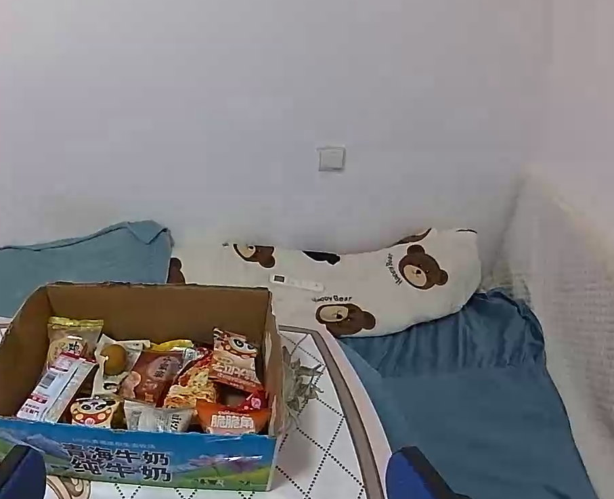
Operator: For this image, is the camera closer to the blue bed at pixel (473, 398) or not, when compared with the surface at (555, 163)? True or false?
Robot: true
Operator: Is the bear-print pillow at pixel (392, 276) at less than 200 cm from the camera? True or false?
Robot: true
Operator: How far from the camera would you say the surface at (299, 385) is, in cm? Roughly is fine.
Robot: around 55 cm
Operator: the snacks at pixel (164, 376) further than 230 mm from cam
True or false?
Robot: true
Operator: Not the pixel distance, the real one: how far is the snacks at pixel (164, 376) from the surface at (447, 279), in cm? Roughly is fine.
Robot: around 100 cm
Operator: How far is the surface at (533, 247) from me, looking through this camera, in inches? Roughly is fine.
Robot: around 50 in
